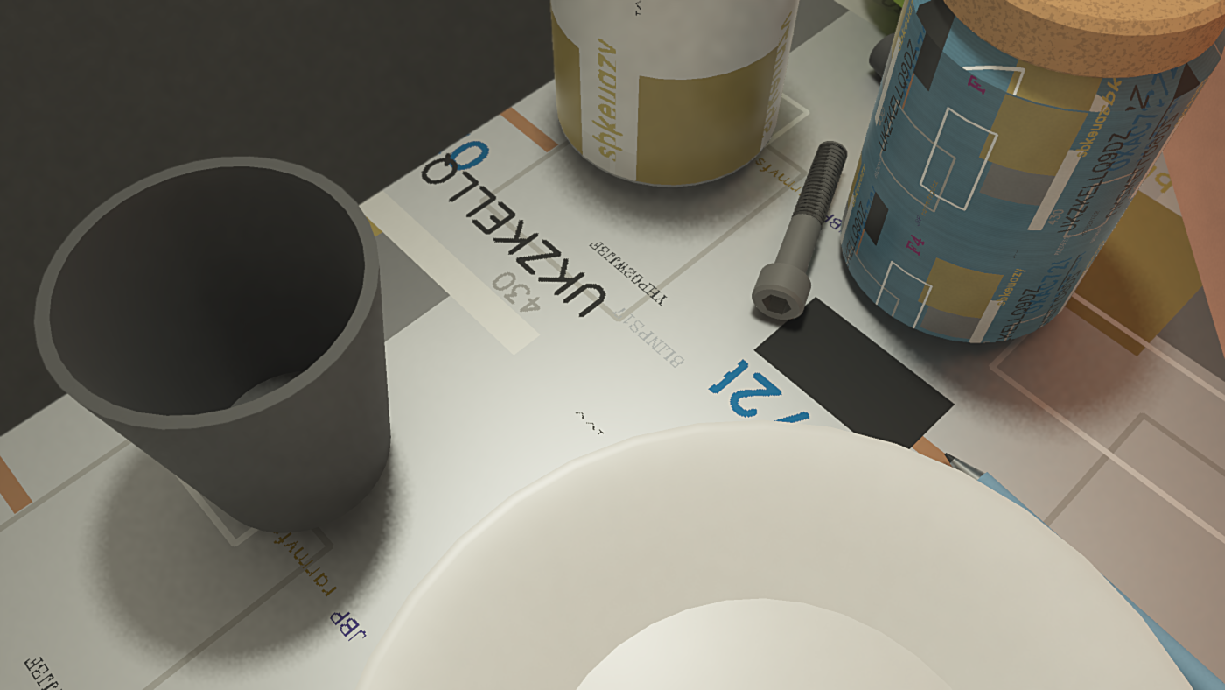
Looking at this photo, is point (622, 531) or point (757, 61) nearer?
point (622, 531)

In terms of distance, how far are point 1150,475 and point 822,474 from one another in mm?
93

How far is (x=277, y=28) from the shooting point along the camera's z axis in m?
0.628

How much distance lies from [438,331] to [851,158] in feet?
0.479

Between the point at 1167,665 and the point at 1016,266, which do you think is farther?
the point at 1016,266

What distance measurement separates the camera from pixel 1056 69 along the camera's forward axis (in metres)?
0.219

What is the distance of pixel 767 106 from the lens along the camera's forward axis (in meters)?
0.322

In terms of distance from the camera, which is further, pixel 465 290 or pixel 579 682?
pixel 465 290

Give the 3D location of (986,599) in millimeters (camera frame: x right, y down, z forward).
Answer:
(89, 61, 251)

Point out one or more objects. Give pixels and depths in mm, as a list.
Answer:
- bolt [801, 238]: 310 mm

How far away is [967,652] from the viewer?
9.79 inches

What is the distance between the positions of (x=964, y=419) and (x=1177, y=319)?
77 millimetres

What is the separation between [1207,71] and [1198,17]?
0.023 metres

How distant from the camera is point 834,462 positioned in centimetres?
26.5

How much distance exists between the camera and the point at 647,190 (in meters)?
0.337

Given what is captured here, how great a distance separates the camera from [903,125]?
0.258 meters

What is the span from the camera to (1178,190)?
1.097 ft

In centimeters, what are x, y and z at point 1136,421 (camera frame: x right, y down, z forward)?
(14.5, 2.1, 29.1)
